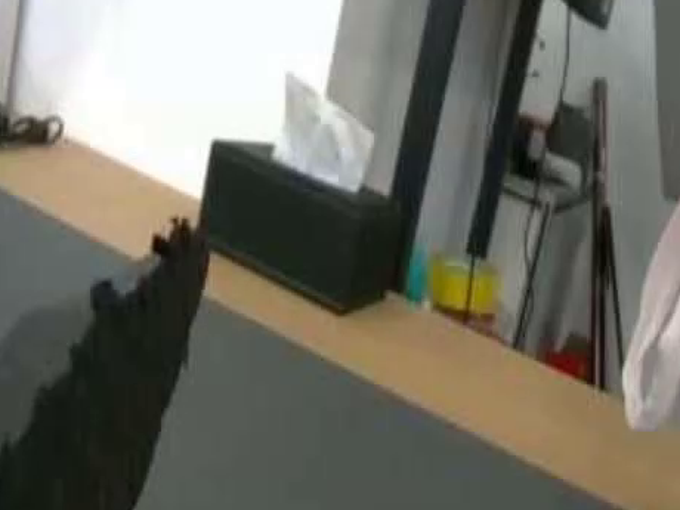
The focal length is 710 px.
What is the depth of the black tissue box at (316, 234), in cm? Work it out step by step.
Real span: about 23.4 cm
Edges: (205, 186), (393, 268)
Apparent span = sqrt((393 - 205)^2 + (268 - 186)^2) = 205 px
Distance from the camera = focal length * real span / apparent span = 710 * 23.4 / 205 = 81.0 cm
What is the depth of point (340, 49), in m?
0.98
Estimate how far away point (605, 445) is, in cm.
68.0
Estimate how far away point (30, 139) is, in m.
0.99
